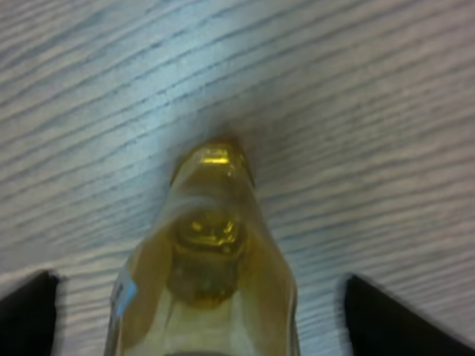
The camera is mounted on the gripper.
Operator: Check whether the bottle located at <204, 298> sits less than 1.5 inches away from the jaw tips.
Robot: yep
